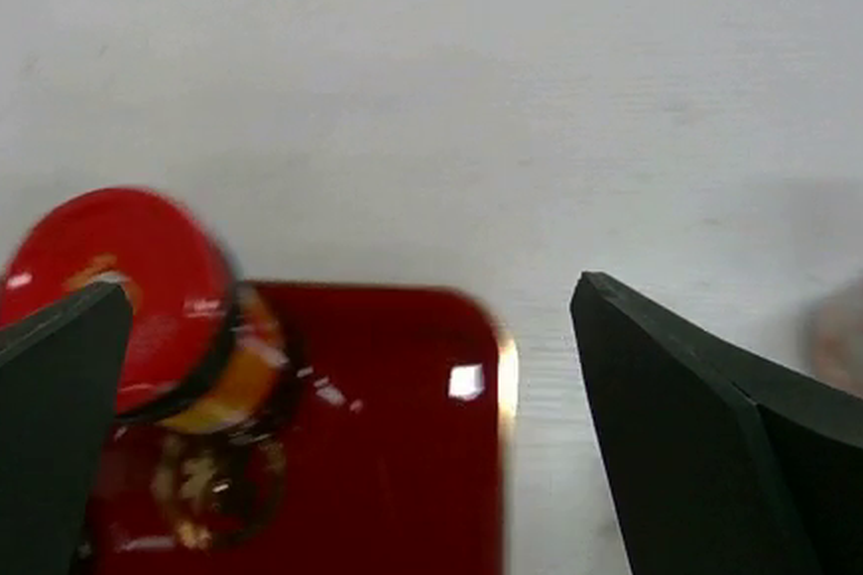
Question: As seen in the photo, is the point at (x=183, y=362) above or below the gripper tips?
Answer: Below

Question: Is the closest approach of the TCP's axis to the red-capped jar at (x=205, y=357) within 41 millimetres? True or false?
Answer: False

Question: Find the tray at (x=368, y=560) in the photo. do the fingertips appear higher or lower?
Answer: Higher

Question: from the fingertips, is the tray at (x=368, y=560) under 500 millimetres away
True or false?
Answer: True

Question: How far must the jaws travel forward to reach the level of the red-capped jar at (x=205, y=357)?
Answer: 2.5 centimetres

